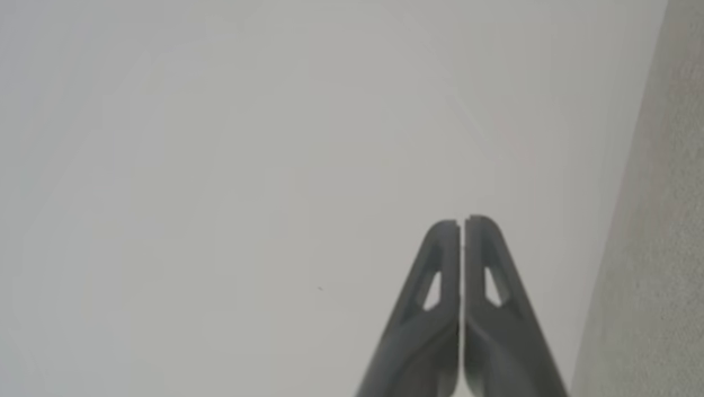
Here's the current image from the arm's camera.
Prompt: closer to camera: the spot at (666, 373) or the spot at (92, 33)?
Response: spot at (666, 373)

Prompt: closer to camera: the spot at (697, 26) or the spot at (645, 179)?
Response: spot at (697, 26)

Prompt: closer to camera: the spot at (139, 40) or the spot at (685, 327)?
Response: spot at (685, 327)

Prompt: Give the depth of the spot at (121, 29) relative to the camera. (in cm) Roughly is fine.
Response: 52

